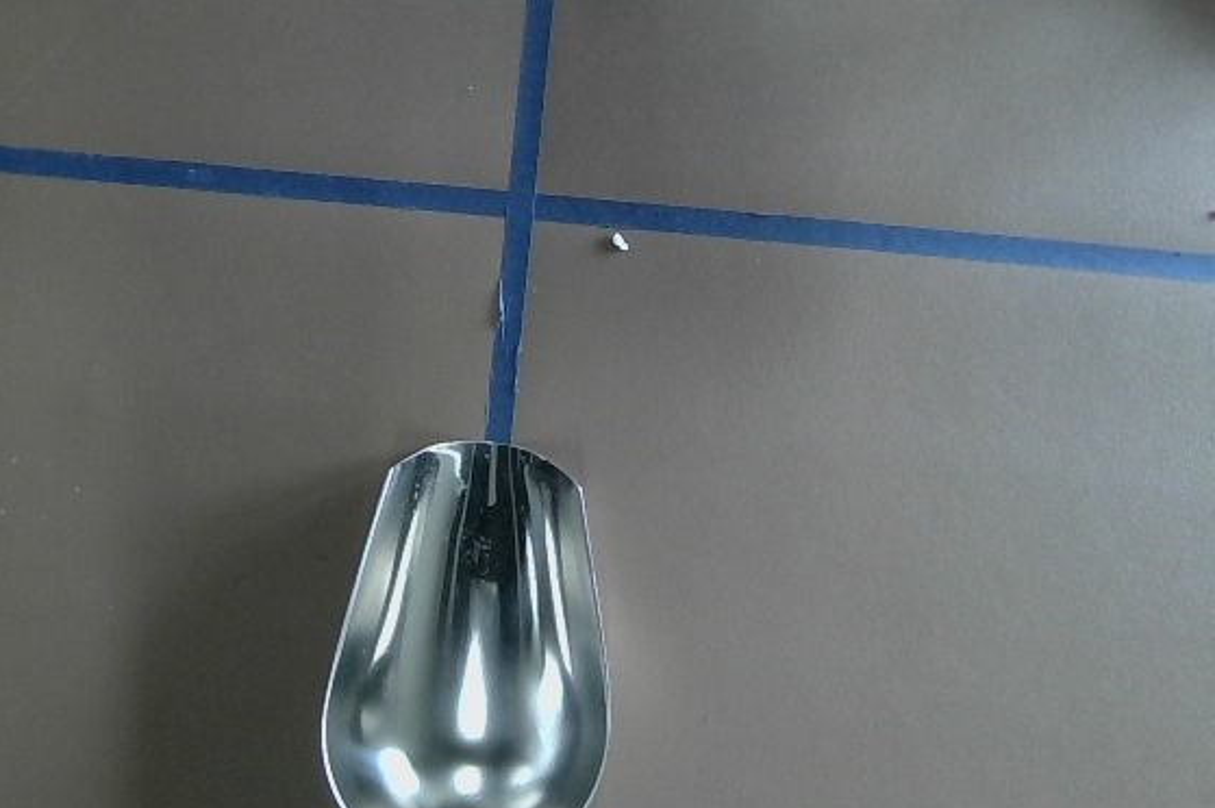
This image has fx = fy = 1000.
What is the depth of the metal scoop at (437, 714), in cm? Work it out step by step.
Real size ≈ 9.7 cm
Edges: (324, 714), (607, 714)
Size in pixels = 607 - 324 = 283 px
Depth = focal length · real size / size in pixels = 1000 · 9.7 / 283 = 34.3 cm
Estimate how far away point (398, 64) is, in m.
0.373
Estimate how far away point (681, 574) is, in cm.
37.8
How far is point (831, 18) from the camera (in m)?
0.372
